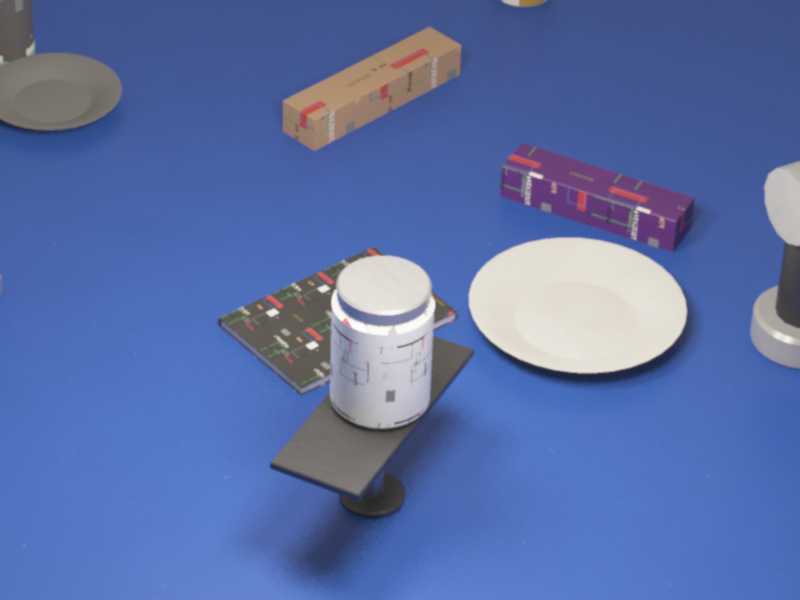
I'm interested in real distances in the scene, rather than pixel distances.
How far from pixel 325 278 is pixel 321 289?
1.8 cm

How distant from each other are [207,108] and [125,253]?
0.856ft

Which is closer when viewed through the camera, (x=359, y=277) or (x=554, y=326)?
(x=359, y=277)

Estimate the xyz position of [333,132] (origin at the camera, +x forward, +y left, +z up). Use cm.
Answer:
(278.5, 6.8, 17.2)

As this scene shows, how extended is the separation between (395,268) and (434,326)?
31.5 cm

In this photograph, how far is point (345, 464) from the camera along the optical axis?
7.350ft

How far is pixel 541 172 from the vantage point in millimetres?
2694

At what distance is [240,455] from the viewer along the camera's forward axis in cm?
240.6

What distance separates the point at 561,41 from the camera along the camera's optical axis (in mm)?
2955

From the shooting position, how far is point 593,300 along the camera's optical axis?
8.499 feet

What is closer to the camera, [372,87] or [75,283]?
[75,283]

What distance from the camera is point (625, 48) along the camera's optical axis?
9.671 feet

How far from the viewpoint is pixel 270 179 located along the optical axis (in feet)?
8.98

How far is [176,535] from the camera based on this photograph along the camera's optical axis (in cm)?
232.3

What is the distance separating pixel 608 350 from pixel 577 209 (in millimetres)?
207

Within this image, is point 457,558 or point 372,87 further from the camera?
point 372,87

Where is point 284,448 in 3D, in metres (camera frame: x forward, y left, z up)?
(2.254, 0.096, -0.123)
